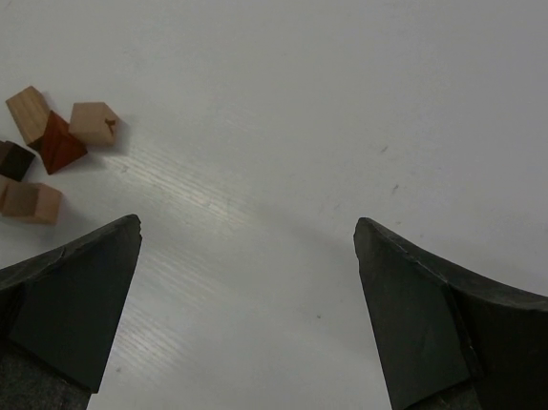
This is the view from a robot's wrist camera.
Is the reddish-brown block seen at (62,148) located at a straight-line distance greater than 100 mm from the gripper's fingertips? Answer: Yes
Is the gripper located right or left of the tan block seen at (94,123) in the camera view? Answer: Right
